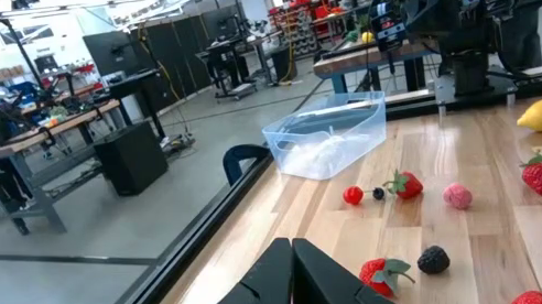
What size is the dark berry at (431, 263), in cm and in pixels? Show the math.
True span ≈ 2.5 cm
Edges: (424, 271), (444, 251)
Span in the image = √((444 - 424)² + (271 - 251)²) = 28 px
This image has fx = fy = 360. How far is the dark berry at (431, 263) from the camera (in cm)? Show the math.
Depth = focal length × true span / span in the image = 360 × 2.5 / 28 = 32.1 cm
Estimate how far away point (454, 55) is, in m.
0.614
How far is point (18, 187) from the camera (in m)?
3.325
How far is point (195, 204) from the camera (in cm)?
281.3
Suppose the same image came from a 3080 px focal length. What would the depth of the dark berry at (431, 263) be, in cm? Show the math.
Depth = focal length × true span / span in the image = 3080 × 2.5 / 28 = 275.0 cm
